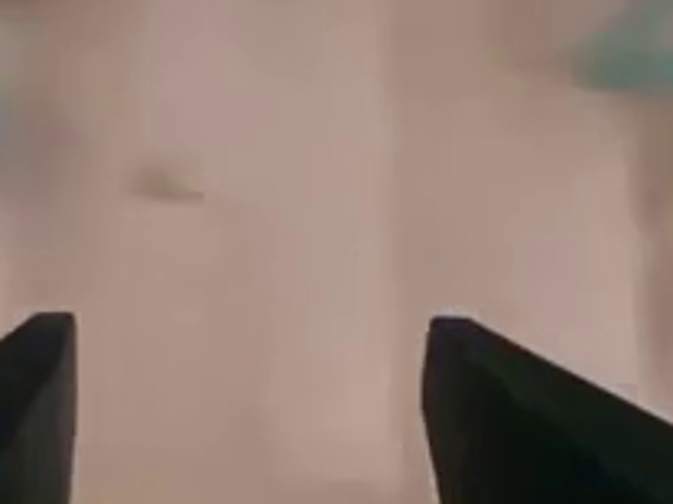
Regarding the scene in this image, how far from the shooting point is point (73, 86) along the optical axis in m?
0.383

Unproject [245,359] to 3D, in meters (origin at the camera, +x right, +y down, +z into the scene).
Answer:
(-0.034, 0.038, 0.384)

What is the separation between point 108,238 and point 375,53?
12.3 cm

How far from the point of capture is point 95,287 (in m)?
0.377

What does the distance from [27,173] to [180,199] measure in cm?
5.7

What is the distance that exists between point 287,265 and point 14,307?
0.101m

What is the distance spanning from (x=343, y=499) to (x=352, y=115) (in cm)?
14.0

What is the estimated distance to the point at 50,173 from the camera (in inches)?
14.88

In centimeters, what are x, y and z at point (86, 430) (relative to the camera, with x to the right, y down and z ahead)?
(-9.0, 6.4, 37.1)

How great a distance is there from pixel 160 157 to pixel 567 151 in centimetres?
15.3

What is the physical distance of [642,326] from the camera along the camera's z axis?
412mm

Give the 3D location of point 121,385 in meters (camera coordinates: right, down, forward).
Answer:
(-0.078, 0.048, 0.375)

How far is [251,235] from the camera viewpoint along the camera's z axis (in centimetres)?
38.9

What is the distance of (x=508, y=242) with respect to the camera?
1.334ft

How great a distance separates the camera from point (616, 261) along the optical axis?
413 mm

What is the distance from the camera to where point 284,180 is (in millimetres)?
394

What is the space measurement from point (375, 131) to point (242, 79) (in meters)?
0.054

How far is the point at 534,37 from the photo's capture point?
41.7cm
